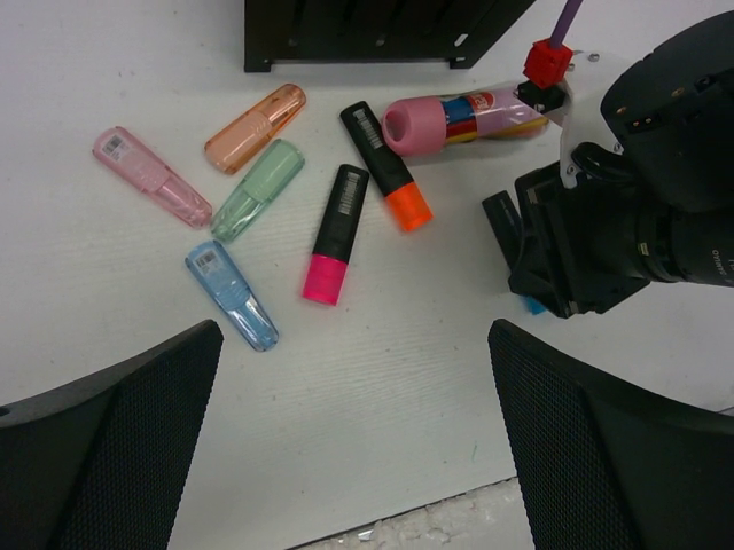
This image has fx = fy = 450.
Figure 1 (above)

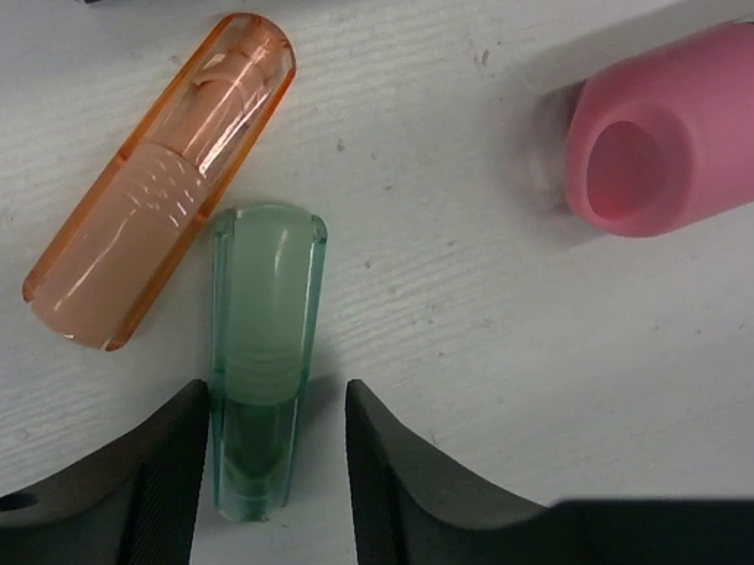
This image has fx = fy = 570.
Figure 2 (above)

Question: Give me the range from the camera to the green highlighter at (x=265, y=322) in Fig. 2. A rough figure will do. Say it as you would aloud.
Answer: fourteen centimetres

